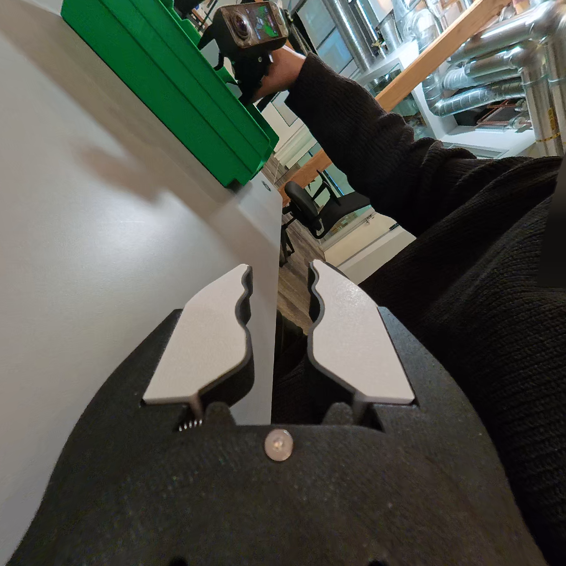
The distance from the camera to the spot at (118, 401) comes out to 62 millimeters.
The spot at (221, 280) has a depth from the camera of 110 millimeters.
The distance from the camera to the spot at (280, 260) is 2348 millimeters.
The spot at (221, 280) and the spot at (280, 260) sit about 2249 millimeters from each other.
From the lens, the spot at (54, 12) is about 284 millimeters away.
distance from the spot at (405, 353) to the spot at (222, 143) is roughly 374 millimeters
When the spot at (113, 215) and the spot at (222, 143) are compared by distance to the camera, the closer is the spot at (113, 215).
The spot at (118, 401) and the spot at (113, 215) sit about 164 millimeters from each other.
